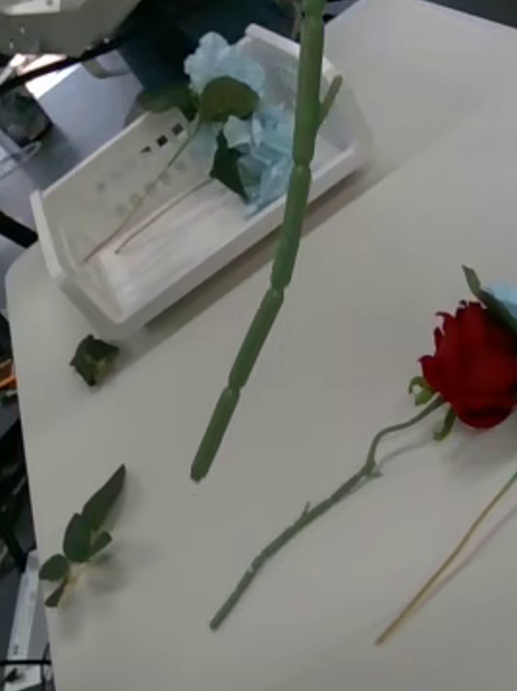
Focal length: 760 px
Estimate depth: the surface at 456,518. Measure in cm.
50.3
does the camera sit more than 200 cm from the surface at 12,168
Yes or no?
yes
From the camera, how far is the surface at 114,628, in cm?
58.8
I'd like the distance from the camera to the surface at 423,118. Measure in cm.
84.7
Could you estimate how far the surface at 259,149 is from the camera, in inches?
32.6
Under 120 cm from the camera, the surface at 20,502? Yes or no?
no
